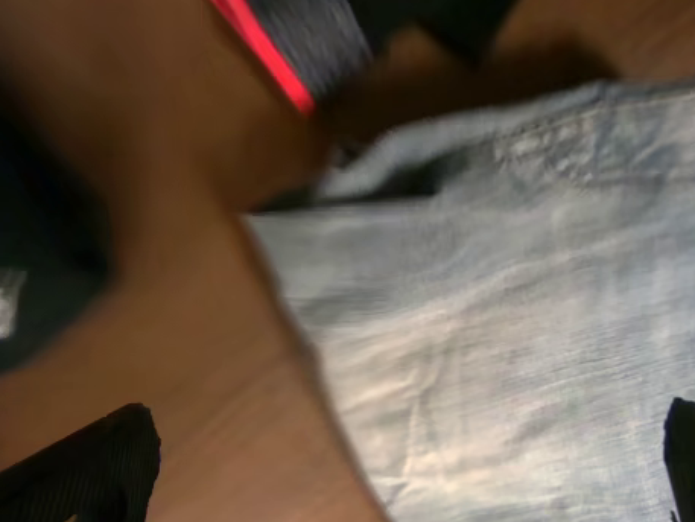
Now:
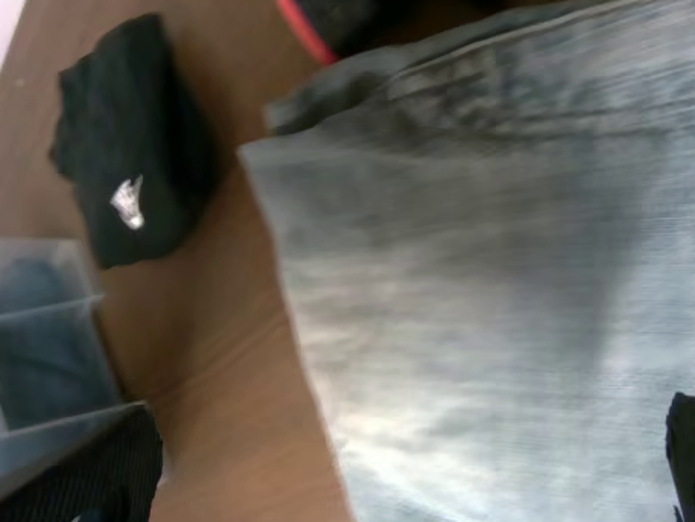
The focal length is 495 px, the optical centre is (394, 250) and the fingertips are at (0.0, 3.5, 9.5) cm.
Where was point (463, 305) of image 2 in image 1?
[531, 323]
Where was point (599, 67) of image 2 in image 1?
[682, 134]
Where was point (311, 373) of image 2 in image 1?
[352, 436]
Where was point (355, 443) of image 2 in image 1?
[421, 481]
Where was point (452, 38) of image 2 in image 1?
[552, 108]
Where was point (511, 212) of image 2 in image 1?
[580, 242]
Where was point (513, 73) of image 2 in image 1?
[606, 137]
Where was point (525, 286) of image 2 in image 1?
[590, 297]
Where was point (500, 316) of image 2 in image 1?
[569, 323]
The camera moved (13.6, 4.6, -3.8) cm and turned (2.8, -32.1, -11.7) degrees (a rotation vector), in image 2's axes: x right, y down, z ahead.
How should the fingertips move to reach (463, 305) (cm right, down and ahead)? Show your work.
In image 1: (531, 323)
Lens distortion: small
Corrected for the turn = (531, 323) rotated by (-2.8, 32.1, 11.7) degrees = (904, 459)
Disparity in x = 904 − 463 = 441 px
Pixels from centre = 904 − 394 = 510 px
Depth = (focal length × move right − pixels from centre × move ahead) ÷ disparity = (495 × 13.6 − 510 × (-3.8)) ÷ 441 = (6732 − (-1938)) ÷ 441 = 8670 ÷ 441 = 19.7 cm
Right of the camera = (x − centre x) × depth ÷ focal length = (463 − 394) × 19.7 ÷ 495 = 2.7 cm
Down from the camera = (y − centre y) × depth ÷ focal length = (305 − 250) × 19.7 ÷ 495 = 2.2 cm
From the fingertips = (right, down, depth) − fingertips = (2.7, 2.2, 19.7) − (0.0, 3.5, 9.5) = (2.7, -1.3, 10.2) cm
Between the fingers? no
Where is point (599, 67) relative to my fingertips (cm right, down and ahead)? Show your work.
In image 1: (682, 134)
Lens distortion: small
Corrected for the turn = (682, 134) rotated by (-2.8, 32.1, 11.7) degrees = (1368, 228)
Disparity in x = 1368 − 599 = 769 px
Pixels from centre = 1368 − 394 = 974 px
Depth = (focal length × move right − pixels from centre × move ahead) ÷ disparity = (495 × 13.6 − 974 × (-3.8)) ÷ 769 = (6732 − (-3701.2)) ÷ 769 = 10433.2 ÷ 769 = 13.6 cm
Right of the camera = (x − centre x) × depth ÷ focal length = (599 − 394) × 13.6 ÷ 495 = 5.6 cm
Down from the camera = (y − centre y) × depth ÷ focal length = (67 − 250) × 13.6 ÷ 495 = -5.0 cm
From the fingertips = (right, down, depth) − fingertips = (5.6, -5.0, 13.6) − (0.0, 3.5, 9.5) = (5.6, -8.5, 4.1) cm
Between the fingers? no
